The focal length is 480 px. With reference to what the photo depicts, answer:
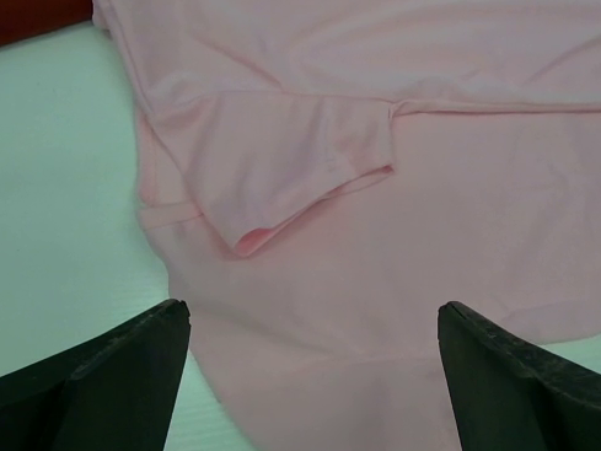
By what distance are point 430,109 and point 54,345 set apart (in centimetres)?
31.0

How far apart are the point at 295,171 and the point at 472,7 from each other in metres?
0.199

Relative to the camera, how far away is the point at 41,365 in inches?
3.76

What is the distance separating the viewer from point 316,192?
1.090 feet

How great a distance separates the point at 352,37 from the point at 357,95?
0.051 meters

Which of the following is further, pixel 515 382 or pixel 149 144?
pixel 149 144

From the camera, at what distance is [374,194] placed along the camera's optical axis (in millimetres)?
343

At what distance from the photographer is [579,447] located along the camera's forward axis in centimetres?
6.2

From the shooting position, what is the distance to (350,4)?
0.386 meters

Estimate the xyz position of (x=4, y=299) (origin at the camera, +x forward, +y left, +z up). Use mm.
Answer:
(330, 198, -50)

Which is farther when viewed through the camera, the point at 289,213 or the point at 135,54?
the point at 135,54

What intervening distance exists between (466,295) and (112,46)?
1.050ft

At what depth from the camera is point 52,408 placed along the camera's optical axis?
0.261 ft

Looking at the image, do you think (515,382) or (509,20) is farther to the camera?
(509,20)

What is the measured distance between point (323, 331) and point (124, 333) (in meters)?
0.219

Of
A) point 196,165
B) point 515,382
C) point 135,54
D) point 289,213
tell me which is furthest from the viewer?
point 135,54

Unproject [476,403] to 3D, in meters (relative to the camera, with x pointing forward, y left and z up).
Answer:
(0.109, -0.042, -0.042)

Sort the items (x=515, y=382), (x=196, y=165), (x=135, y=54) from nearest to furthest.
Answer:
(x=515, y=382)
(x=196, y=165)
(x=135, y=54)

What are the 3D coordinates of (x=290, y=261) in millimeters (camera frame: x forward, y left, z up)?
(332, 6, -25)

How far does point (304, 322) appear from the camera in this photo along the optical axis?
32.2 centimetres

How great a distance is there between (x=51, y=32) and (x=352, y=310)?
30.7cm

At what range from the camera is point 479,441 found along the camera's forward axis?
106mm

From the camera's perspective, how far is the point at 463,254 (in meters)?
0.330
